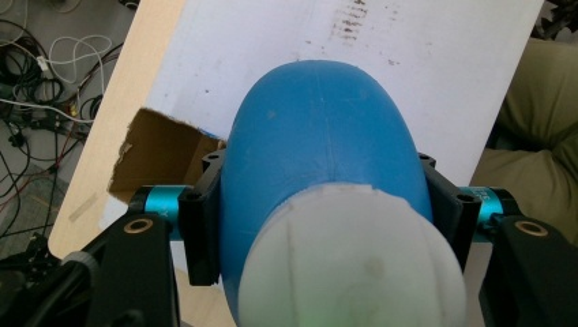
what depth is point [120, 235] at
approximately 2.7 inches
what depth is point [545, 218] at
approximately 19.1 inches
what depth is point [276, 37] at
approximately 17.9 inches
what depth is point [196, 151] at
approximately 18.3 inches
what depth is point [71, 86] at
approximately 50.2 inches
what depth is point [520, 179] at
approximately 20.0 inches
